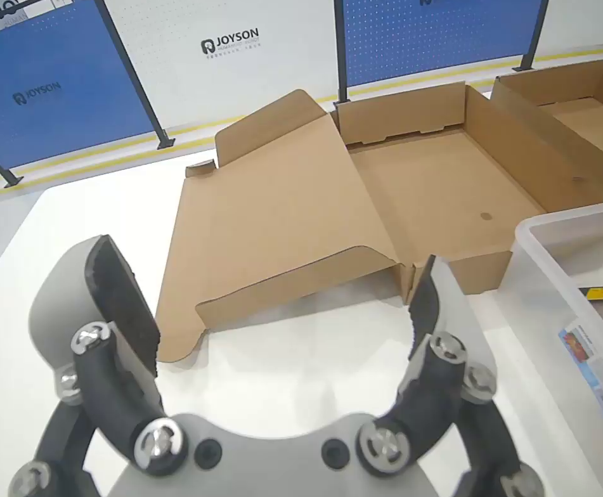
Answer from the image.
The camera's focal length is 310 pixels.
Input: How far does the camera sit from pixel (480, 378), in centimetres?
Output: 8.4 cm
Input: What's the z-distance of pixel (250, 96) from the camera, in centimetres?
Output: 226.7 cm
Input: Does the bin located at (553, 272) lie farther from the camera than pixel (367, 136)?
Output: no
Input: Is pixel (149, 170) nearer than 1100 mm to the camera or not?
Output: yes
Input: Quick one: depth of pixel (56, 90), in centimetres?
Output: 194.3 cm
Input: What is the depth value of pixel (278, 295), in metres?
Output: 0.275 m
